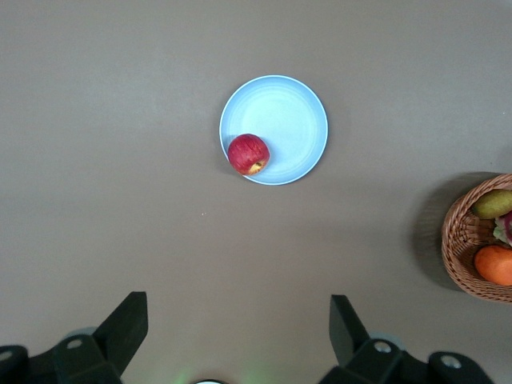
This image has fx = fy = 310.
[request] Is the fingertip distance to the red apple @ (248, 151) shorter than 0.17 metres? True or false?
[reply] False.
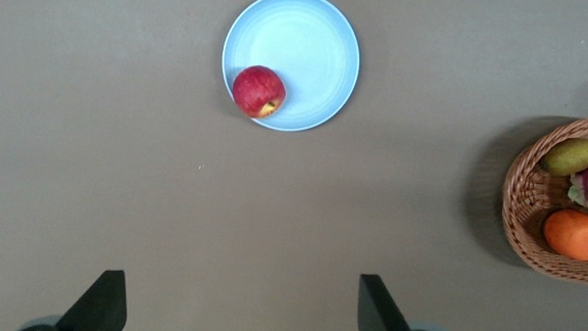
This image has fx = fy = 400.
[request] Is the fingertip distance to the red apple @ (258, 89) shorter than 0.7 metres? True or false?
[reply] True.
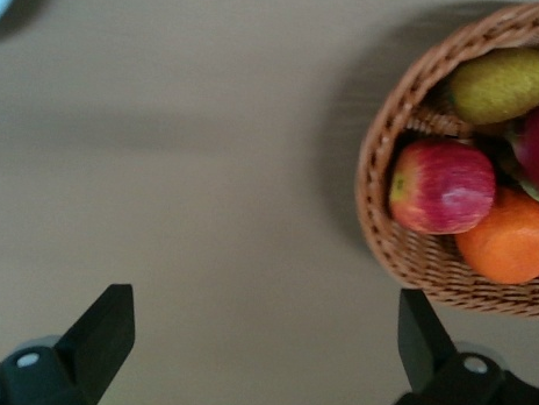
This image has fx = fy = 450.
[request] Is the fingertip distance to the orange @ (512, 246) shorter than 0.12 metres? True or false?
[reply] False.
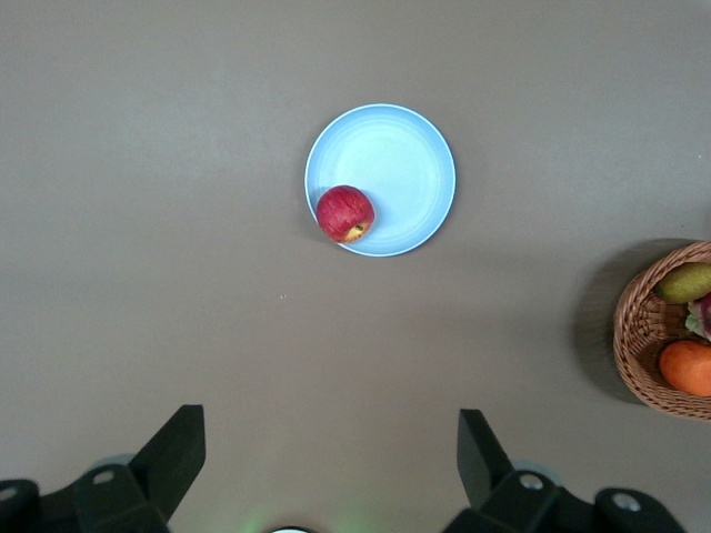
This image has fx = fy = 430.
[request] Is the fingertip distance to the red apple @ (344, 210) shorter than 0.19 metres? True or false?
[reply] False.
